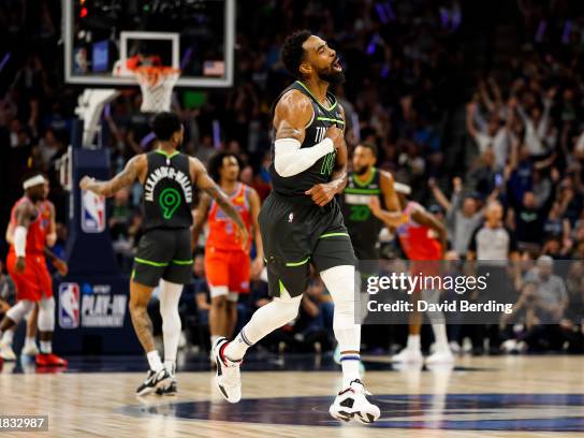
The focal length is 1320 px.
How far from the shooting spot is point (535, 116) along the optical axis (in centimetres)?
2326

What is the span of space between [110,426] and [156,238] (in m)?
3.02

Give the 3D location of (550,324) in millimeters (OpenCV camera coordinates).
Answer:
(3622, 1483, 18460)

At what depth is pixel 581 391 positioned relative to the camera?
462 inches

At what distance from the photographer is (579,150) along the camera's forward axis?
895 inches

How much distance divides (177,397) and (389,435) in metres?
2.96

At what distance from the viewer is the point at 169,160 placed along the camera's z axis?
11417 mm

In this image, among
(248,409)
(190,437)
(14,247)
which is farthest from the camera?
(14,247)

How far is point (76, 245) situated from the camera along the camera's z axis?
16.1 metres

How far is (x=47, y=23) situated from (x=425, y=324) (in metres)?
10.0

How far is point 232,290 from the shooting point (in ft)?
45.4

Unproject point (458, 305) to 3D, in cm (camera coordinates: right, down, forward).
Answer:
(200, 104, 1579)

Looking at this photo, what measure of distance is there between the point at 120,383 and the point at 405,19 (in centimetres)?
1617

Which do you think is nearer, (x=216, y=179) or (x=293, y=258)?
(x=293, y=258)

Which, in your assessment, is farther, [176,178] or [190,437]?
[176,178]

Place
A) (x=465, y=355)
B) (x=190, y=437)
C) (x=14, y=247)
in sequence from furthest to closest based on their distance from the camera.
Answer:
1. (x=465, y=355)
2. (x=14, y=247)
3. (x=190, y=437)

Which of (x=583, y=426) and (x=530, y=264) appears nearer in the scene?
(x=583, y=426)

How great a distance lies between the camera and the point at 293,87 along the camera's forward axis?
8.62 meters

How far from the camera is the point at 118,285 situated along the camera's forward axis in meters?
16.2

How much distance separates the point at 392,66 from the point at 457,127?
175 centimetres

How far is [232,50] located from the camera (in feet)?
53.4

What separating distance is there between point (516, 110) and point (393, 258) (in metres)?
6.33

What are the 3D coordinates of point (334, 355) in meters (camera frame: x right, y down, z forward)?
(0.50, 1.60, 15.41)
